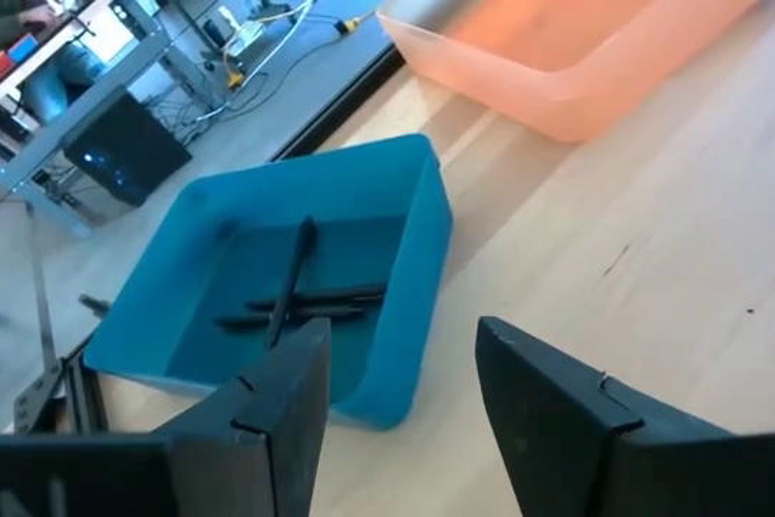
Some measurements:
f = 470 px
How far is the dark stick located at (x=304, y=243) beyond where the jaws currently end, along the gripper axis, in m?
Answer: 0.286 m
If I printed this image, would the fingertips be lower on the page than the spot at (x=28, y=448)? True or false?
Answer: false
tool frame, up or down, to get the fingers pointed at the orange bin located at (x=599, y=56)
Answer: up
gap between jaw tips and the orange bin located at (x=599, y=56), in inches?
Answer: 10.0 in
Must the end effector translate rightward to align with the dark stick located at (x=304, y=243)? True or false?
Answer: false
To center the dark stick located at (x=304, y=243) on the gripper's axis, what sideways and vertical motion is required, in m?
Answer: left 0.058 m and down 0.065 m
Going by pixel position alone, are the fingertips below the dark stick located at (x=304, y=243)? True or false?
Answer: true
